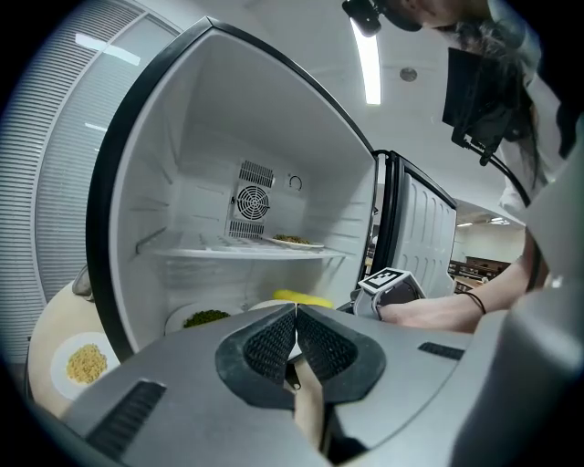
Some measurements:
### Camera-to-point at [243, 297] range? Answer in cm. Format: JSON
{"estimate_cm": 34.0}

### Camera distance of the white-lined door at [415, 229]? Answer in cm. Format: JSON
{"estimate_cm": 29.0}

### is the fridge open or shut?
it's open, with its door swung out to the right.

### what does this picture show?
a gripper in front of a small fridge with plates of food in and beside it, and a person's arm reaching in from the right.

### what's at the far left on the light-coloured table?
a white plate of yellowish food

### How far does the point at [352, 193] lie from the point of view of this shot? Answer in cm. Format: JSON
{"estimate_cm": 31.8}

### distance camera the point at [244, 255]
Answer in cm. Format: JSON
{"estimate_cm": 16.5}

